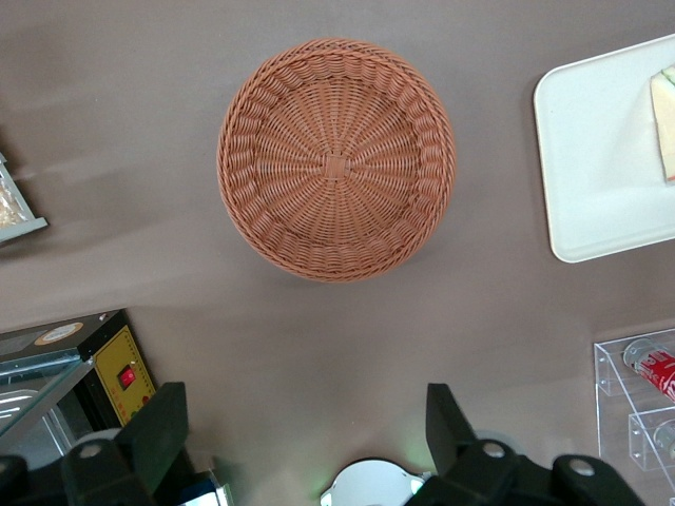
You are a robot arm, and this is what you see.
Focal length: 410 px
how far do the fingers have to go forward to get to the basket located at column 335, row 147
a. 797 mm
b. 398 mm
b.
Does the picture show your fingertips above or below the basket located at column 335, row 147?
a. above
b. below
b.
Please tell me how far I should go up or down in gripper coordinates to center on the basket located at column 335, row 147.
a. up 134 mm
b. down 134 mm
a.
